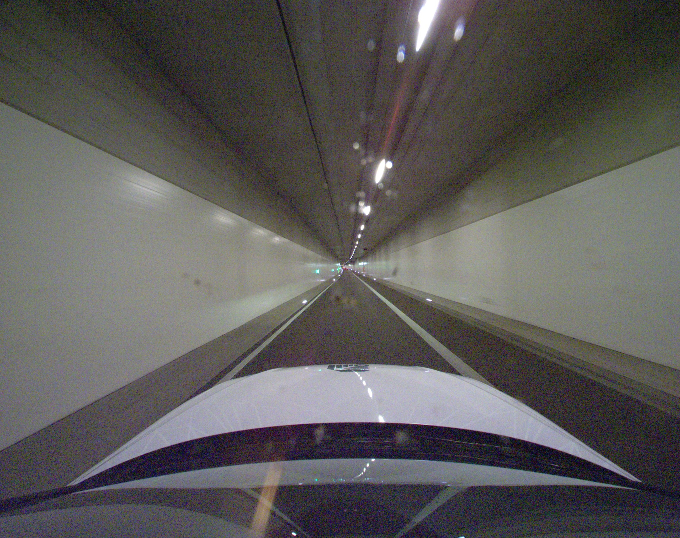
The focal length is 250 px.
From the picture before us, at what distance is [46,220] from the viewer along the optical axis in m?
2.58

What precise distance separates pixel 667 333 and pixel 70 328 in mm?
7592

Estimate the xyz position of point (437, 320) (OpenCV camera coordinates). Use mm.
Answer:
(2727, 1533, 7464)

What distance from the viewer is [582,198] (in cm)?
483

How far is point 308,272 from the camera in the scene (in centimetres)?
1871

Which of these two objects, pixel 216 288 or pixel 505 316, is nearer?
pixel 216 288

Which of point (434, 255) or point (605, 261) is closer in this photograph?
point (605, 261)

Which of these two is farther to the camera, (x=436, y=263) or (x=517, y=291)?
(x=436, y=263)

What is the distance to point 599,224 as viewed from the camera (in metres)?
4.52

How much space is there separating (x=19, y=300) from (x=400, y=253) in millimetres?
20847

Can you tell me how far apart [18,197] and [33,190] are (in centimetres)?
14

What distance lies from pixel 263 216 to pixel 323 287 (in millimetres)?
12972

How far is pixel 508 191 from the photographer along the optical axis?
7029 mm

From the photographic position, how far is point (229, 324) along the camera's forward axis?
6318 mm

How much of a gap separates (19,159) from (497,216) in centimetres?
923

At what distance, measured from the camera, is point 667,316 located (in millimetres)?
3594

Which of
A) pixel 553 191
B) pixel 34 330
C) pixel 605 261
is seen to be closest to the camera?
pixel 34 330

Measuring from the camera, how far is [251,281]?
309 inches

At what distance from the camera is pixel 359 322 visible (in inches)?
286

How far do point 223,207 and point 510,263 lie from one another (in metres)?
7.74

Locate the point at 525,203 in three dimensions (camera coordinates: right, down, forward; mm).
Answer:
(4520, -1566, 6348)

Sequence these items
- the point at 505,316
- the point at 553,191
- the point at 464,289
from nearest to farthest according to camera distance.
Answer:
the point at 553,191, the point at 505,316, the point at 464,289

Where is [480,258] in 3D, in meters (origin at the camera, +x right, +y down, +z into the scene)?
(4.62, -0.31, 8.68)
